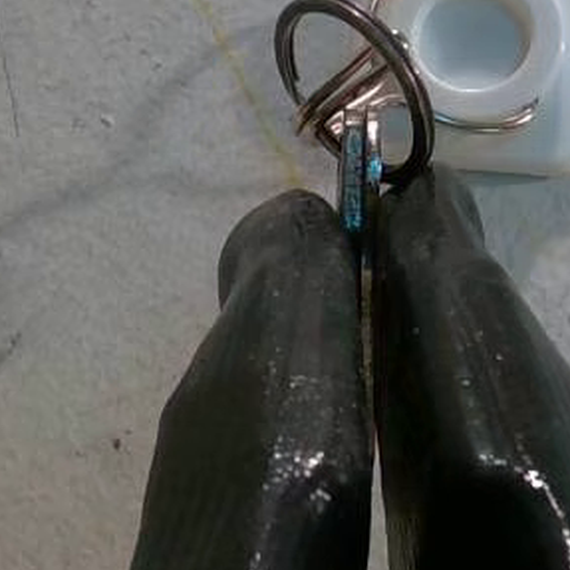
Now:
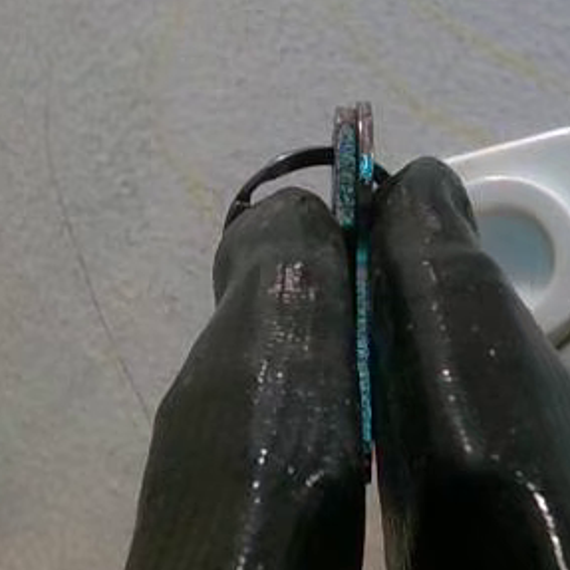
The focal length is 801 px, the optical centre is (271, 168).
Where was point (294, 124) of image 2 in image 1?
out of view
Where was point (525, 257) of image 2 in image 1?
[499, 43]
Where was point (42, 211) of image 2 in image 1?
out of view
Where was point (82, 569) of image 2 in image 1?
out of view
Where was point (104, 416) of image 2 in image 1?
out of view
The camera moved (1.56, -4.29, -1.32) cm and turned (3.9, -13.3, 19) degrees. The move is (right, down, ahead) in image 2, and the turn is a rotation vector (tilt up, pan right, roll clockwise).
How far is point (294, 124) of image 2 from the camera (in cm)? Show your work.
Match in image 1: out of view, so can't triangulate
Depth by eye ≈ 16.6 cm
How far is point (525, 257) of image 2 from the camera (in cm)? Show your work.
Match in image 1: (499, 43)
Lens distortion: small
Without the rotation = (499, 43) rotated by (-3.9, 13.3, -19) degrees = (660, -16)
Shift in y = -16 − 257 = -273 px
Pixels from centre = -16 − 168 = -184 px
Depth = (focal length × move down − pixels from centre × move ahead) / shift = (801 × (-4.29) − (-184) × (-1.32)) / (-273) = (-3436.29 − 242.88) / (-273) = -3679.17 / (-273) = 13.5 cm
